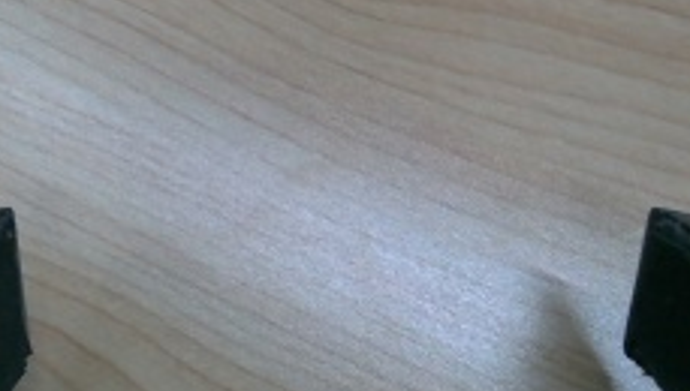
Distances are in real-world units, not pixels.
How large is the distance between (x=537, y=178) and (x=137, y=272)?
73 millimetres

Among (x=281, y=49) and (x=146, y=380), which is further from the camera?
(x=281, y=49)

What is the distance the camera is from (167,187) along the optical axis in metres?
0.114

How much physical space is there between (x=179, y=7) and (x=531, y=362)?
0.304 ft

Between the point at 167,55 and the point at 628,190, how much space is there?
89 mm

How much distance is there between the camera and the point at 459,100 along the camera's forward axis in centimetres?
12.7

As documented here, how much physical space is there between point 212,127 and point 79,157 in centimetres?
2.5

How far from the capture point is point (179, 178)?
115 millimetres

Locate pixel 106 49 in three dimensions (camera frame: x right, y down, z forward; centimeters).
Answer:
(-4.7, -2.9, 12.4)

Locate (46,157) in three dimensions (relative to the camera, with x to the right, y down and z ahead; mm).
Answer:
(-55, -7, 114)

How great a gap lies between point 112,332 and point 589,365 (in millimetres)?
78

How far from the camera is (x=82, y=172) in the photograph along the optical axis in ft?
0.374

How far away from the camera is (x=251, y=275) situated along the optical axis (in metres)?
0.110

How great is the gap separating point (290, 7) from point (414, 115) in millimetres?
34

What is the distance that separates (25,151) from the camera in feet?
0.375

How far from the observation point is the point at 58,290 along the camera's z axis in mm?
106

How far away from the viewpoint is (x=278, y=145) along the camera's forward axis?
0.120 meters

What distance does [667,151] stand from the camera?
0.127m

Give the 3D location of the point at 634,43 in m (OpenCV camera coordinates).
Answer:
(0.056, -0.030, 0.135)

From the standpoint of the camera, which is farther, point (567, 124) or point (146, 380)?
point (567, 124)
